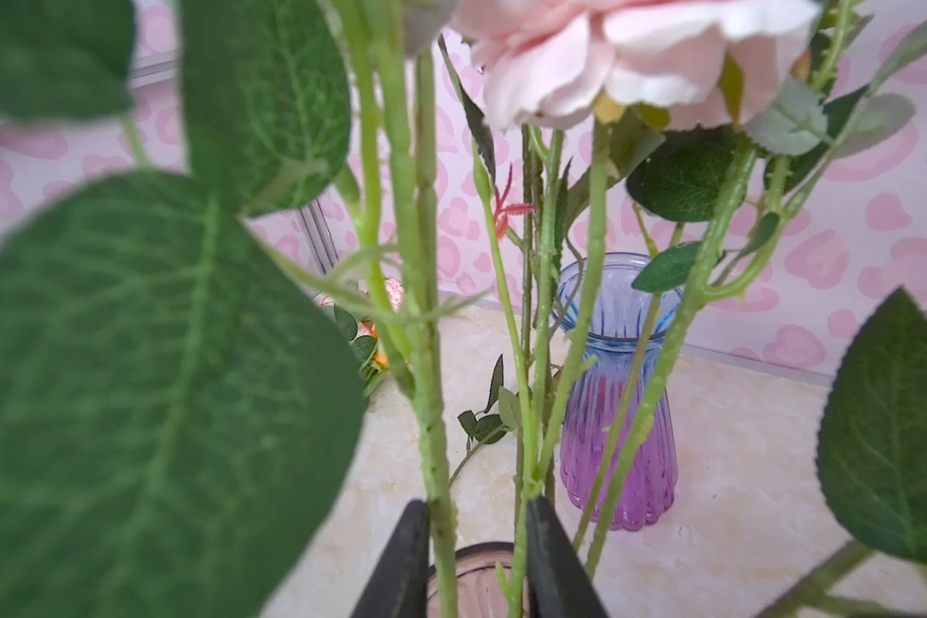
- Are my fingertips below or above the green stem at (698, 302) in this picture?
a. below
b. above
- a.
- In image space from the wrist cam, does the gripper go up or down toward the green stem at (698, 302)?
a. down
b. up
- b.
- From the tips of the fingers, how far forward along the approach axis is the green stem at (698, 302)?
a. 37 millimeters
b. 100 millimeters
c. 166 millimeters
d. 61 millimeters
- d.
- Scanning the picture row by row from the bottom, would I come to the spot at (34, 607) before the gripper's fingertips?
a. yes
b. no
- a.
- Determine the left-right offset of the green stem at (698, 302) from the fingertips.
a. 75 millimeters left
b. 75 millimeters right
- b.
